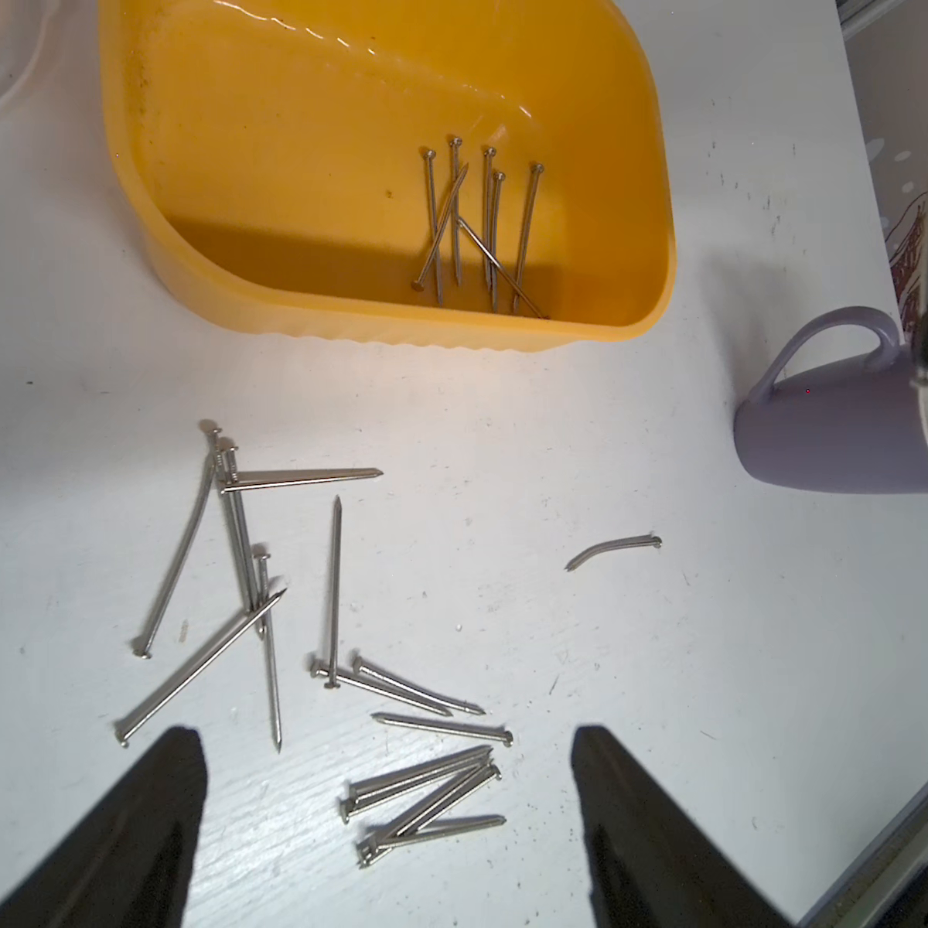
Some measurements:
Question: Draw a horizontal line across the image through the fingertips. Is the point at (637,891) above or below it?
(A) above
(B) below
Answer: (B) below

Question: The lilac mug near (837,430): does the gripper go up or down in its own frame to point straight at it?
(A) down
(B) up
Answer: (A) down

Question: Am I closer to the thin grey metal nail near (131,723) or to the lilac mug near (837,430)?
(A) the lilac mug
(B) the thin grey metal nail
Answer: (B) the thin grey metal nail

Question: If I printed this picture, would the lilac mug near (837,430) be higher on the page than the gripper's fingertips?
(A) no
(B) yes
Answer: (B) yes

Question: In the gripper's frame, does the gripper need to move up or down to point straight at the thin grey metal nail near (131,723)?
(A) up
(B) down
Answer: (B) down

